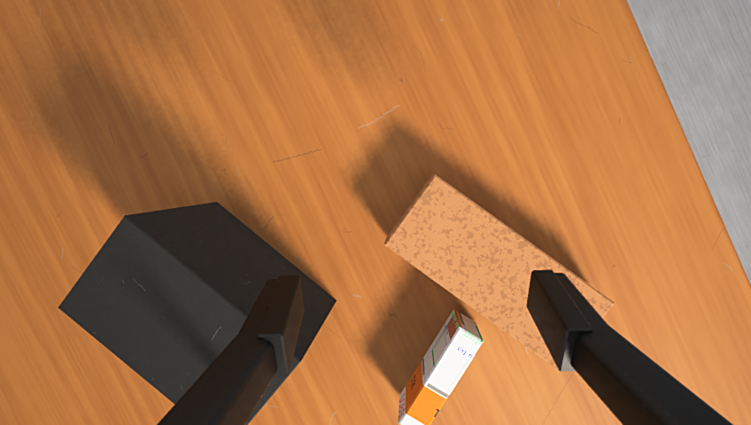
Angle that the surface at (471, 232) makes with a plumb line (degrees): 90
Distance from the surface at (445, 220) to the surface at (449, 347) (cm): 6.0
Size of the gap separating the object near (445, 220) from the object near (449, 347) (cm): 0.9
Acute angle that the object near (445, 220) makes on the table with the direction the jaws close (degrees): 37
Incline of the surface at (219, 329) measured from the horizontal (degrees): 0
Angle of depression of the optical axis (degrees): 83
